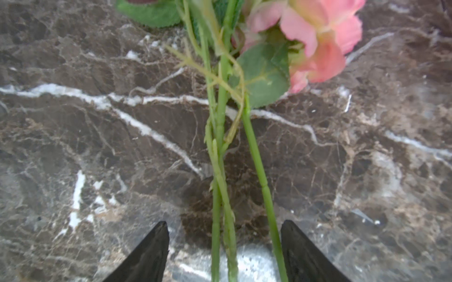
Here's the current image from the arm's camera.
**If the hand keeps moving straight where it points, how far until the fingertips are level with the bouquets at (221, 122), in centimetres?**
Roughly 3.6 cm ahead of the tips.

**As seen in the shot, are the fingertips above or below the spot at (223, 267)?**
In the shot, the fingertips are above the spot at (223, 267).

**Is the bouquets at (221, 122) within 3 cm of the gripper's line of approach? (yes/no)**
no

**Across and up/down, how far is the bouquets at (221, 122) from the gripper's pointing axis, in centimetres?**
Go 0.2 cm left and 5.1 cm up.

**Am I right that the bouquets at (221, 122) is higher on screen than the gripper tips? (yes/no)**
Yes.

